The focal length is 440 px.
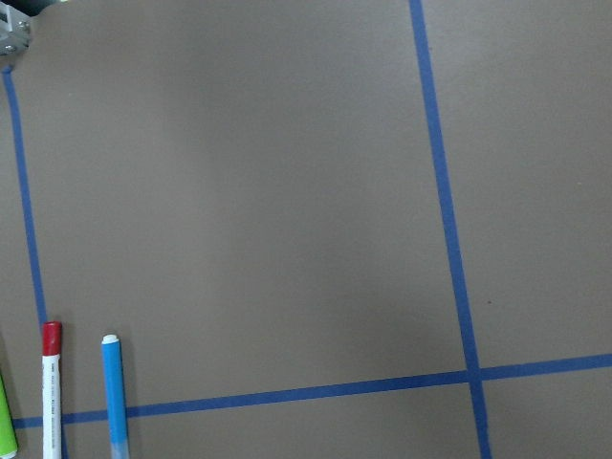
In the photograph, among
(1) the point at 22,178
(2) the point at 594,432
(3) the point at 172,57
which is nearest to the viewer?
(2) the point at 594,432

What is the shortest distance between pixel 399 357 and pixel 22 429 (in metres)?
0.385

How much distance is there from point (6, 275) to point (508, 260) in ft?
1.572

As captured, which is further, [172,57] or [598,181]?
[172,57]

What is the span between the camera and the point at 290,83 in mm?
392

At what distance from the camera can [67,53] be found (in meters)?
0.438

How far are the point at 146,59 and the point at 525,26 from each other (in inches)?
13.21

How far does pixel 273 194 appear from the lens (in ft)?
1.294

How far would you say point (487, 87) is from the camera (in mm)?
359

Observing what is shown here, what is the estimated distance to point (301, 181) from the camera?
38.9 cm

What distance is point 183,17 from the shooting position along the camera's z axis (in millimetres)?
414

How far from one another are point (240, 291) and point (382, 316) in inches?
5.06

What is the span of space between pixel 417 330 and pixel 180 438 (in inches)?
9.48

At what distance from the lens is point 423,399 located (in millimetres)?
367

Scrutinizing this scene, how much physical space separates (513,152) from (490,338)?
0.498 feet

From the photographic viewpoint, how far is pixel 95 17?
1.420 feet

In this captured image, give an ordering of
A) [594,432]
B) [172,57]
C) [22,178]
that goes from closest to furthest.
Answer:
[594,432] → [172,57] → [22,178]

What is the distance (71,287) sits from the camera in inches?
17.10

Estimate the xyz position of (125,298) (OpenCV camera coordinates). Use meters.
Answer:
(-0.173, 0.068, 0.422)

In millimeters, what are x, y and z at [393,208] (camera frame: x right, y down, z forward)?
(74, -16, 373)

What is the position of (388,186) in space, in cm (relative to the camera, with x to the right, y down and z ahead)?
(7.0, -3.5, 37.4)

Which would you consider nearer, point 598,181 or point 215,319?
point 598,181

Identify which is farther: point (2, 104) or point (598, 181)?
point (2, 104)
